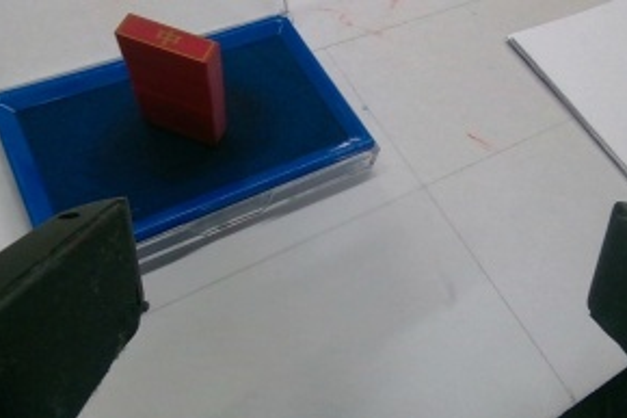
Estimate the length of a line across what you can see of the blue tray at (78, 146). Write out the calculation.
Physical span ≈ 13.2 cm
Opposite edges: (22, 201), (331, 82)
Apparent span = √((331 - 22)² + (201 - 82)²) = 331 px
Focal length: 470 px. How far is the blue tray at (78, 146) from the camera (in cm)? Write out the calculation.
Depth = focal length × physical span / apparent span = 470 × 13.2 / 331 = 18.7 cm
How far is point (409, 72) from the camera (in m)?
0.241
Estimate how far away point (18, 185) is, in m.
0.171
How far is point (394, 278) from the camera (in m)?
0.192
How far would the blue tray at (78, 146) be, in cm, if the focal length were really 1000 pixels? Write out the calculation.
Depth = focal length × physical span / apparent span = 1000 × 13.2 / 331 = 39.9 cm
